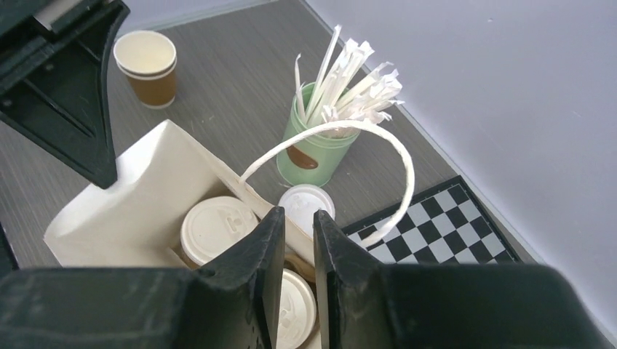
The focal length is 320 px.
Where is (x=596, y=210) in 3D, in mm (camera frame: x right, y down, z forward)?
(476, 52, 507)

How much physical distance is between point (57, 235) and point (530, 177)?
68.1 centimetres

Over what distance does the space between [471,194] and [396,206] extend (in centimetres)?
16.9

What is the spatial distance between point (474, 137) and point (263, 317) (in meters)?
0.653

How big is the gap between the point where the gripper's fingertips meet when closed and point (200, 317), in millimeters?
111

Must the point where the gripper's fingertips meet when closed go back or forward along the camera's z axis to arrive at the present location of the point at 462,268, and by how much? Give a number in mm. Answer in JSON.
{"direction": "back", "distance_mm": 115}

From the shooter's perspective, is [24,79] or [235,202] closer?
[24,79]

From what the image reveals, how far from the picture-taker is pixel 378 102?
0.403 metres

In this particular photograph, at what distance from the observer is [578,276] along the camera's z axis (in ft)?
1.903

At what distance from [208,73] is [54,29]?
0.469 meters

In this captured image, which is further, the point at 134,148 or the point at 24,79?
the point at 134,148

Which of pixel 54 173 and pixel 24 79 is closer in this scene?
pixel 24 79

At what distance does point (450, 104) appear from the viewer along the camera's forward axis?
2.054 feet

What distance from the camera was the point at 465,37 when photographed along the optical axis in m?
0.547

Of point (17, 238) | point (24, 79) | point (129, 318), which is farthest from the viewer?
point (17, 238)

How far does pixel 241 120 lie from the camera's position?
1.929 feet

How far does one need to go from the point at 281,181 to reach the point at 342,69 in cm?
21.8

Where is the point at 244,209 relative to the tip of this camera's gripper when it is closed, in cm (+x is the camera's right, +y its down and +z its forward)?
(-6.6, 1.7, 20.9)

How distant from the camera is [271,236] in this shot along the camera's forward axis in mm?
106

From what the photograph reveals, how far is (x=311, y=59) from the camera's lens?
2.312ft

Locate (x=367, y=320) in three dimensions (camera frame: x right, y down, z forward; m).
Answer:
(0.009, 0.019, 0.043)

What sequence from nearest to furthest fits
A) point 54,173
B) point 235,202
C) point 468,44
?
point 235,202 → point 54,173 → point 468,44

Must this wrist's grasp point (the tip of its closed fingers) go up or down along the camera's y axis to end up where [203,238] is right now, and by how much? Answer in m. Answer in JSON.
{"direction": "down", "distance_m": 0.046}

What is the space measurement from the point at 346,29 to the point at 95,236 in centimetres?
70.0

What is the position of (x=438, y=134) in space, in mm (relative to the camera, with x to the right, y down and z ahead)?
(289, -96, 677)

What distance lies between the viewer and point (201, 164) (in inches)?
12.10

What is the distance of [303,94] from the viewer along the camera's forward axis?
457 millimetres
